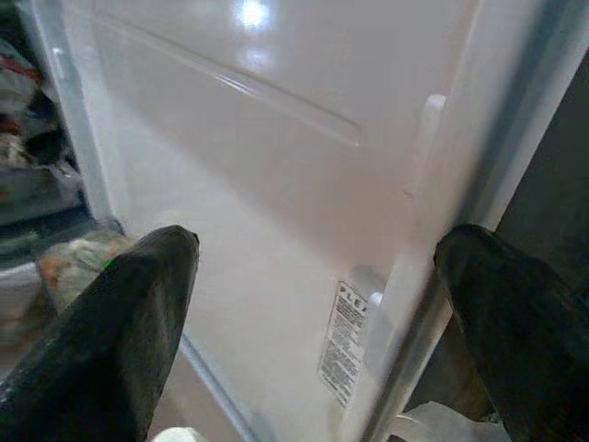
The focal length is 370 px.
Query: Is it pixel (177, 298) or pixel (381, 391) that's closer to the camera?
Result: Between pixel (177, 298) and pixel (381, 391), the one closer to the camera is pixel (177, 298).
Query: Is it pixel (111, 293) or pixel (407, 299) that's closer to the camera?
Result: Between pixel (111, 293) and pixel (407, 299), the one closer to the camera is pixel (111, 293).
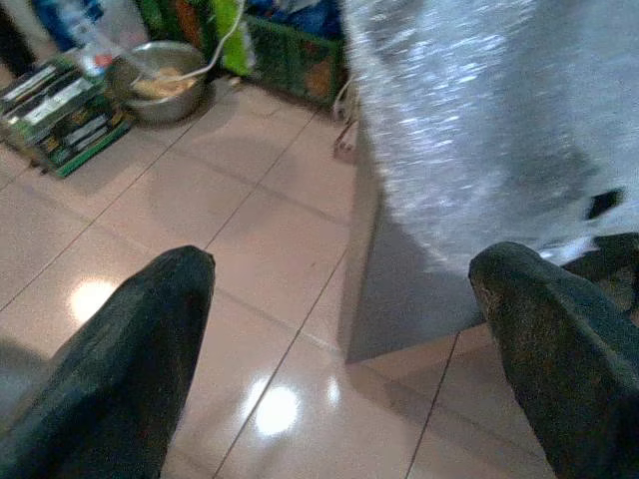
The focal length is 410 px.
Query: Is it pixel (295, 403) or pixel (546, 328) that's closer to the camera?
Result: Between pixel (295, 403) and pixel (546, 328), the one closer to the camera is pixel (546, 328).
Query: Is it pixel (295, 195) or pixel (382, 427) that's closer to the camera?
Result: Between pixel (295, 195) and pixel (382, 427), the one closer to the camera is pixel (382, 427).
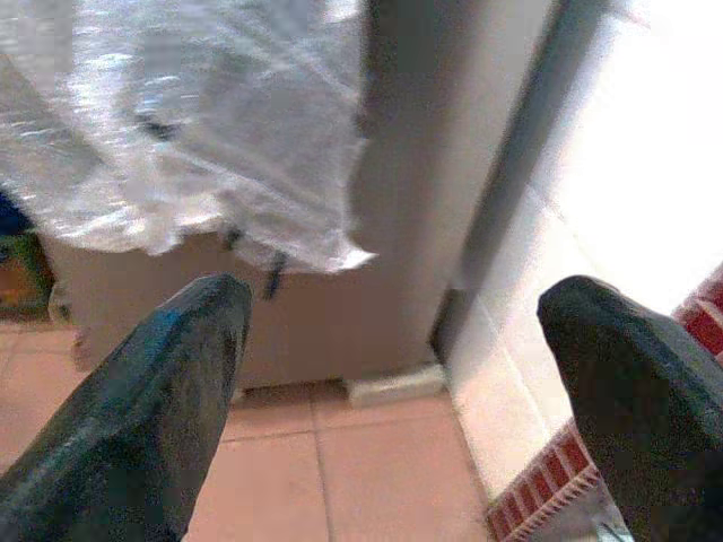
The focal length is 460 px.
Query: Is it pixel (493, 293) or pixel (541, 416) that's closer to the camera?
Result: Between pixel (493, 293) and pixel (541, 416), the one closer to the camera is pixel (541, 416).
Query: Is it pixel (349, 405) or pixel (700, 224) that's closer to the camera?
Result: Between pixel (349, 405) and pixel (700, 224), the one closer to the camera is pixel (700, 224).
